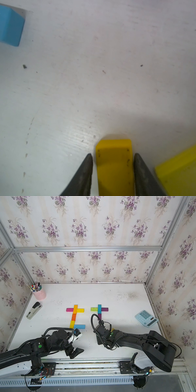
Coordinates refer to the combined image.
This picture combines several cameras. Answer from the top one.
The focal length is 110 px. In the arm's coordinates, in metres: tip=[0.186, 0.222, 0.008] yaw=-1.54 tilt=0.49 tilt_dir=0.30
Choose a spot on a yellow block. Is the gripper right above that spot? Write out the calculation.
Yellow block: at (114, 169)
Where the gripper would land: (111, 159)
Gap right in the picture ≈ 0.004 m
Gap up in the picture ≈ 0.001 m
Picture right, in the arm's axes = (cos(yaw), sin(yaw)) = (cos(-1.54), sin(-1.54)) = (0.031, -1.000)
Picture up, in the arm's axes = (-sin(yaw), cos(yaw)) = (1.000, 0.031)
Move = gap right * picture right + gap up * picture up = 0.004 * (0.031, -1.000) + 0.001 * (1.000, 0.031) = (0.001, -0.004) m
Goal = tip + move = (0.186, 0.222) + (0.001, -0.004) = (0.187, 0.218) m
Length of the move = sqrt(0.001^2 + (-0.004)^2) = 0.004 m
Lined up (within 0.02 m)? 0.004 < 0.02, so yes
